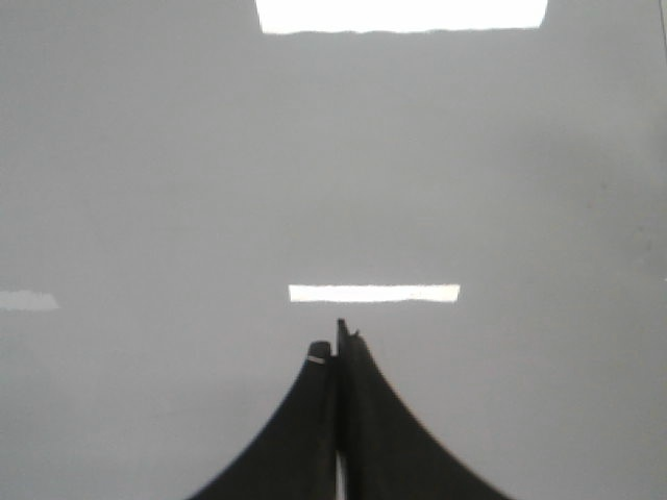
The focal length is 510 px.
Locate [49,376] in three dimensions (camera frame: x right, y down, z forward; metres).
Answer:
(-0.213, 0.105, 0.394)

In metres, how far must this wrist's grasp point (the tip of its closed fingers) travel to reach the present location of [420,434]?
0.042

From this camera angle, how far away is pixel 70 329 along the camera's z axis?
400 millimetres

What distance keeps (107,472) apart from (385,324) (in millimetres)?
232

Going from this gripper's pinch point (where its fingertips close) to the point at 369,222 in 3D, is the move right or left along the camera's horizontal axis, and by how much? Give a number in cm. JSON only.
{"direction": "right", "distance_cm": 2.8}

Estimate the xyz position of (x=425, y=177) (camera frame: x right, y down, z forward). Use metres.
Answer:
(0.077, -0.049, 0.416)

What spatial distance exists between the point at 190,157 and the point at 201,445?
22.4 centimetres

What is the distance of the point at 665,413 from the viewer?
1.254 ft

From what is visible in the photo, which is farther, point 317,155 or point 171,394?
point 317,155

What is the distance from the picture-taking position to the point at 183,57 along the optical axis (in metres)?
0.433

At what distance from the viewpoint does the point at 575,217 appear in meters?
0.409

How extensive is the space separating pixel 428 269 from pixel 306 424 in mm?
335

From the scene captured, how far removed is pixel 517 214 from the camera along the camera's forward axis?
410mm

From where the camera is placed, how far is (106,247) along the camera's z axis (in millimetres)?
410

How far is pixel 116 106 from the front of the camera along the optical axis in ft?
1.405

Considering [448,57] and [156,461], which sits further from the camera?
[448,57]

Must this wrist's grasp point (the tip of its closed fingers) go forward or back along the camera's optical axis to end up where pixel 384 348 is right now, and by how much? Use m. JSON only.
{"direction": "forward", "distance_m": 0.278}

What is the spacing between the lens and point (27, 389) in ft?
1.287

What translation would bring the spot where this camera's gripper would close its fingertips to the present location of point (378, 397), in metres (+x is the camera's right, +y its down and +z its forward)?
(0.005, -0.005, -0.030)

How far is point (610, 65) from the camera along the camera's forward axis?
1.402ft

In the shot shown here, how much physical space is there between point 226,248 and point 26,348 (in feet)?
0.555

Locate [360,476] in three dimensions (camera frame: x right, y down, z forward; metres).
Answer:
(0.004, 0.032, 0.069)

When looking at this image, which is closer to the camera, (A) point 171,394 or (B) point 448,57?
(A) point 171,394

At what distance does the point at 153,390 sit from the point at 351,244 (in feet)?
0.615

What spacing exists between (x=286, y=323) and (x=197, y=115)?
0.187 metres
